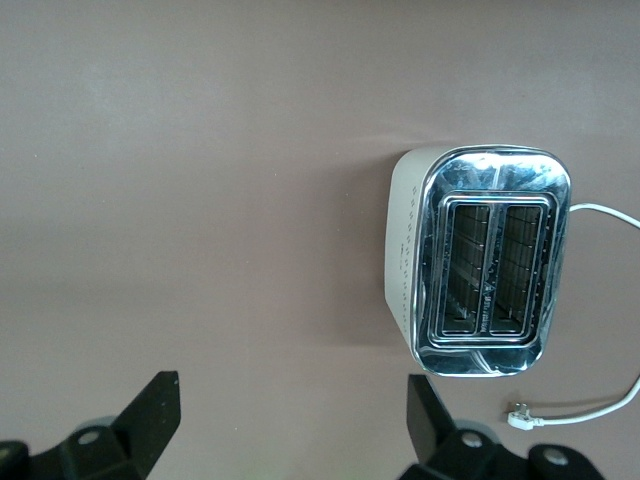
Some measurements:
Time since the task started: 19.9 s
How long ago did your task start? 19.9 seconds ago.
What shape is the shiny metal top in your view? A rectangle with rounded corners.
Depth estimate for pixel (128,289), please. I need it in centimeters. 57.2 cm.
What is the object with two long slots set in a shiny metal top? It's a toaster.
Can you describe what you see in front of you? I see a white toaster with a shiny metal top on a plain greyish surface, with its slots facing me. A white cord and plug lie at the right, and my two black gripper fingers show at the bottom.
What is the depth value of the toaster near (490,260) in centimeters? 39.4 cm.
